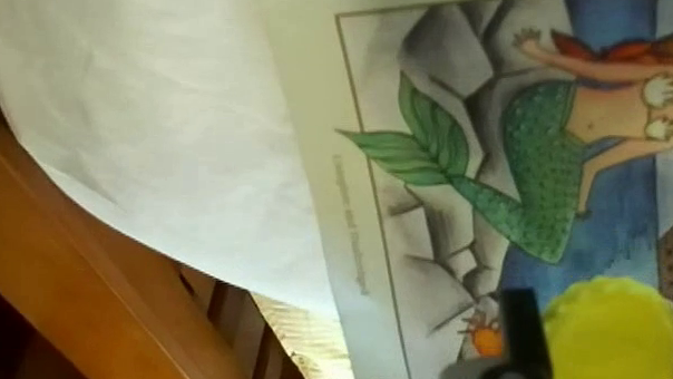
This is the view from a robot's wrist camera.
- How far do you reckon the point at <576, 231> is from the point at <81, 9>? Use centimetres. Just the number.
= 12.8
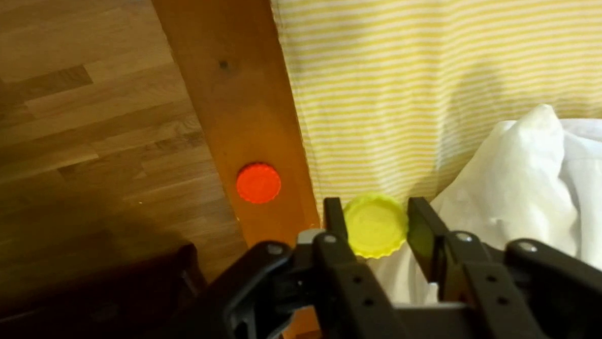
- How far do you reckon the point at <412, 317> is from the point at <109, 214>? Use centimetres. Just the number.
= 144.1
